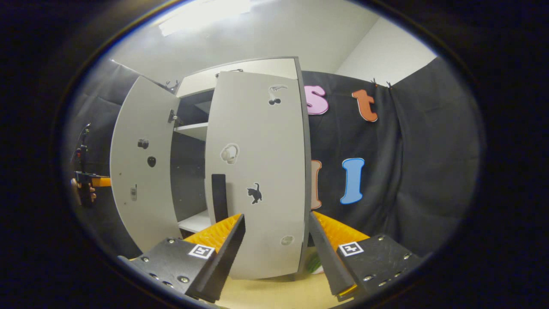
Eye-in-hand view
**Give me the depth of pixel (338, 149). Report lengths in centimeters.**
72.5 cm

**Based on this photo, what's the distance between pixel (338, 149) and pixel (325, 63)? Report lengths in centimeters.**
179.2 cm

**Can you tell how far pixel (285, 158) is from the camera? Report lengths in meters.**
0.360 m

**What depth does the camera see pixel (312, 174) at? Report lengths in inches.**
28.8 in

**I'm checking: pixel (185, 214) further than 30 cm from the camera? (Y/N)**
Y

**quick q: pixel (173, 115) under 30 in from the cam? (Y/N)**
Y

